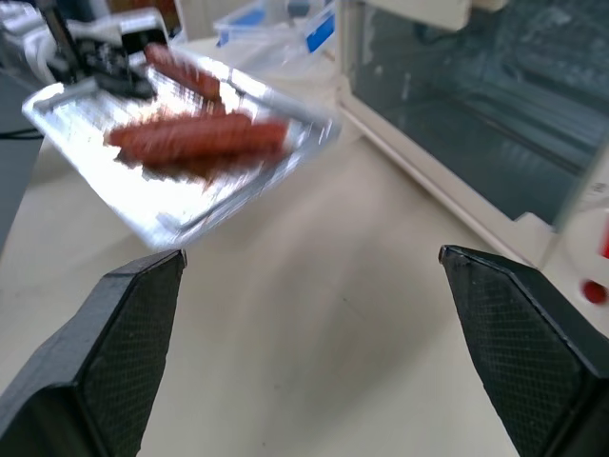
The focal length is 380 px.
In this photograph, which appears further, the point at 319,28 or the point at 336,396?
the point at 319,28

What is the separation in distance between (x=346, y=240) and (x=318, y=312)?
0.218 feet

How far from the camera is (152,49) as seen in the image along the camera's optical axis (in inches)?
13.23

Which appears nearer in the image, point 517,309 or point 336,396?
point 517,309

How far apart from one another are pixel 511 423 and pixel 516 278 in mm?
27

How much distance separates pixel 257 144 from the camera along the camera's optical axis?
0.253 m

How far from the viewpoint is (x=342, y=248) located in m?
0.280

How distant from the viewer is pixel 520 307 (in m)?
0.069

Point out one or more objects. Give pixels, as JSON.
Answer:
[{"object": "tray", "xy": [125, 190]}]

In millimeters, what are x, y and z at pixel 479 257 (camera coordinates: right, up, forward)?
(41, -6, 85)

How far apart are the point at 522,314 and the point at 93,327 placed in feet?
0.246

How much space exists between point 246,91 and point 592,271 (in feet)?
0.911

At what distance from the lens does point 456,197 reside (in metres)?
0.266

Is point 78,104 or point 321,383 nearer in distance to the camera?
point 321,383

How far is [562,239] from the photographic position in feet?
0.634

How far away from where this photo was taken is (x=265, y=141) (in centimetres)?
25.4

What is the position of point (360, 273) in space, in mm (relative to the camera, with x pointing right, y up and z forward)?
(42, -31, 264)

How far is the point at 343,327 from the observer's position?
0.235 meters
